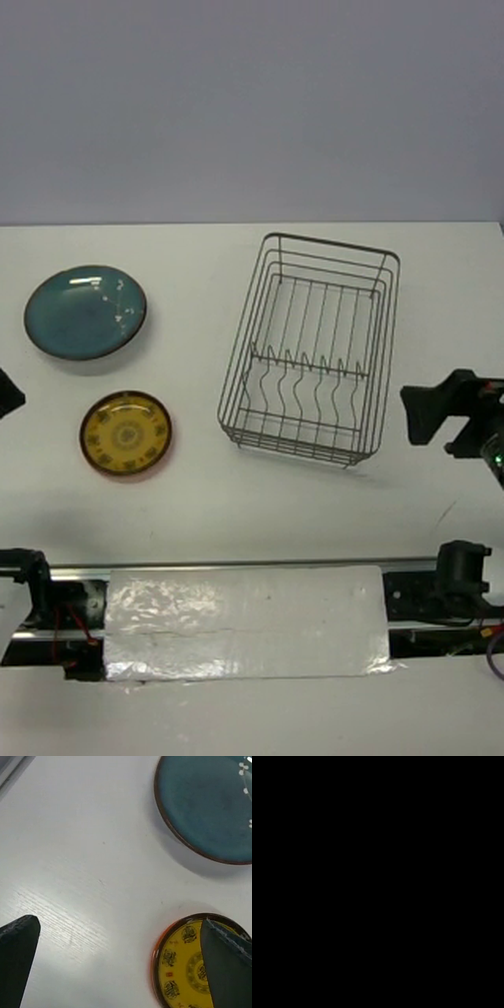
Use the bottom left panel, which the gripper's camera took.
[request] Gripper needs to go left or right to reach the small yellow plate near <190, 972>?
[reply] Right
[request] How far apart are the fingertips and the larger dark teal plate near <223, 796>? Measure in mm.
[reply] 363 mm
